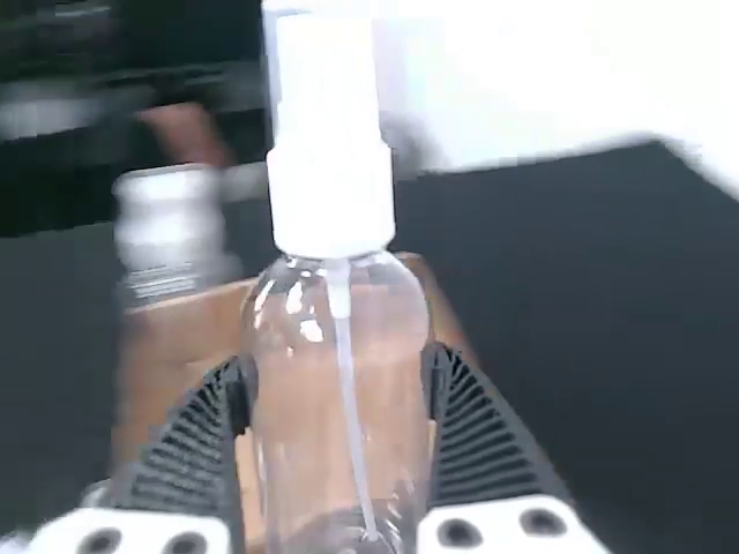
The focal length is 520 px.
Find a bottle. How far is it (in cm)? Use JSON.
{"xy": [337, 320], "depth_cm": 10.7}
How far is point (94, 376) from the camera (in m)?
0.307
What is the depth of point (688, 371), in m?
0.306
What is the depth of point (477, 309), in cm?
34.3
